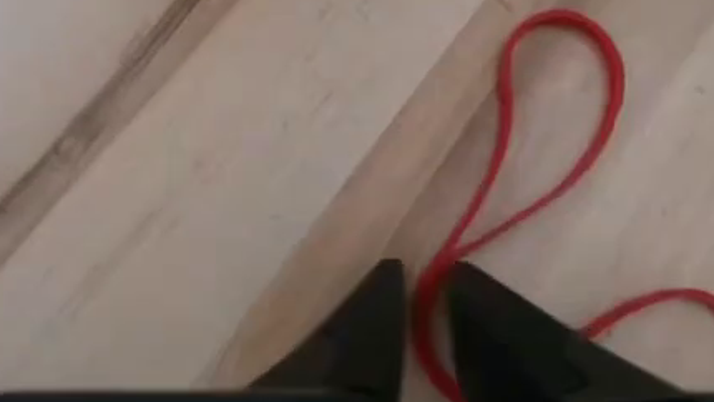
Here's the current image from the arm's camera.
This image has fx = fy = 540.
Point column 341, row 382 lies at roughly 61 mm from the camera.
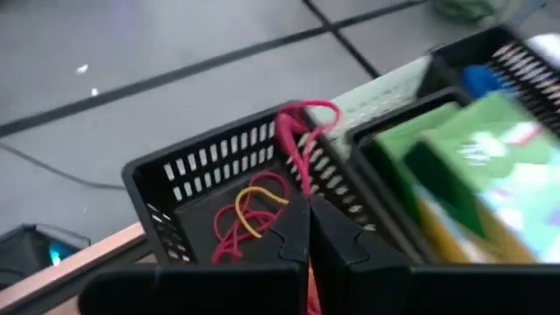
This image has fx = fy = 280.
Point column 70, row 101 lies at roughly 1334 mm from the camera.
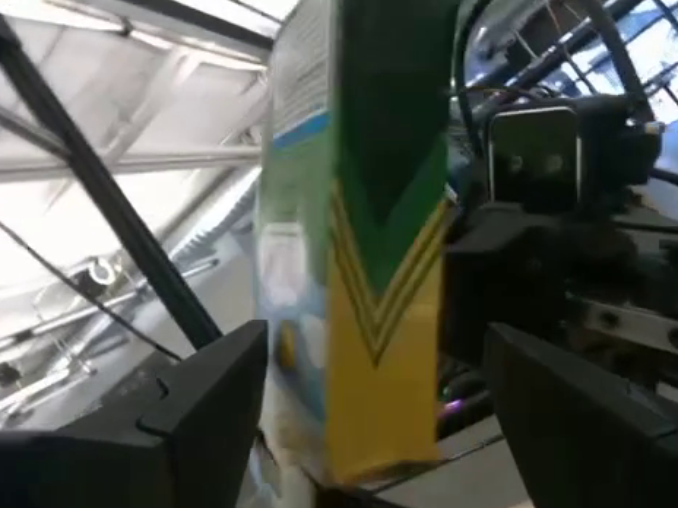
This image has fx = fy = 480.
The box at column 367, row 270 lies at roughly 93 mm from the camera.
